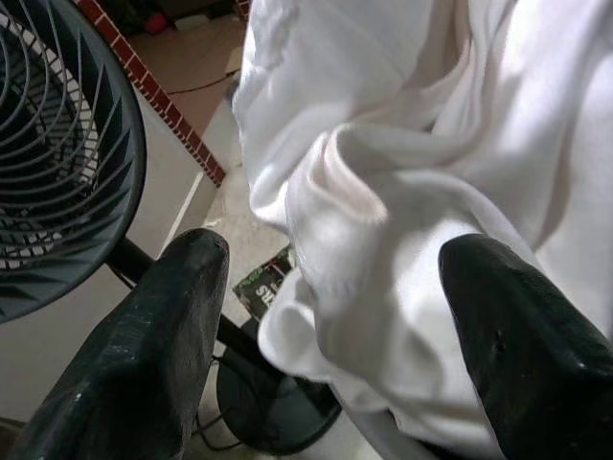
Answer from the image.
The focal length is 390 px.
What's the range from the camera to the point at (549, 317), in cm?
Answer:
The point at (549, 317) lies at roughly 6.1 centimetres from the camera.
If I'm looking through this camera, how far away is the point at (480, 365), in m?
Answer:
The point at (480, 365) sits 0.081 metres from the camera.
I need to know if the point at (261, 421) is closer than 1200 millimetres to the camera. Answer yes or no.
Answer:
yes
